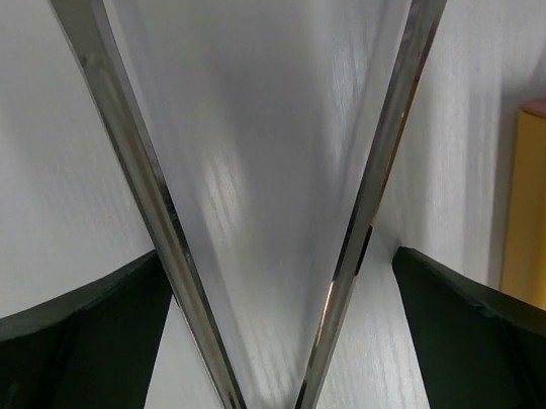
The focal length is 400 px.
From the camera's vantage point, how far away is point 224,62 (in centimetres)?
12.5

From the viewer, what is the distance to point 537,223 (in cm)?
11.8

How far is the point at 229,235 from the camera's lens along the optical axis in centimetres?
14.8

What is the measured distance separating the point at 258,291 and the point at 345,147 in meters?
0.066

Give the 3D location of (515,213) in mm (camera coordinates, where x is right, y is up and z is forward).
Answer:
(82, -3, 129)

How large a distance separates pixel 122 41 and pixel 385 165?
0.093 metres

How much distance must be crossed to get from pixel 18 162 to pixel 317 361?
0.139 meters

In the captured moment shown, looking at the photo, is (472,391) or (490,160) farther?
(490,160)

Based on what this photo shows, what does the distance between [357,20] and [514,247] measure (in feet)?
0.304

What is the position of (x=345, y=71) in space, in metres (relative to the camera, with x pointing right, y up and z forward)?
(0.023, 0.042, 0.124)

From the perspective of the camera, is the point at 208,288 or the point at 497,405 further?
the point at 208,288

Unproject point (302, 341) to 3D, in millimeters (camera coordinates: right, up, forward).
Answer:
(13, -58, 166)

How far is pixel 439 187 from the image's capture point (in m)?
0.137

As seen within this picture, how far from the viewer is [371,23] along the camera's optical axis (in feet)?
0.388

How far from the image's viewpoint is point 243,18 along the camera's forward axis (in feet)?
0.392

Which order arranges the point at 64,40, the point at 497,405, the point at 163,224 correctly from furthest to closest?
the point at 163,224, the point at 64,40, the point at 497,405

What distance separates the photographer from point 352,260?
0.490ft

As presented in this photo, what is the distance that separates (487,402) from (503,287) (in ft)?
0.241

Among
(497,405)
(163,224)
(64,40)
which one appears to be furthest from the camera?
(163,224)

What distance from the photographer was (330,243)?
147mm

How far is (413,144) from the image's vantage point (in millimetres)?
131

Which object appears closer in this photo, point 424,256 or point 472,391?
point 472,391

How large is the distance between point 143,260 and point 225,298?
41 mm
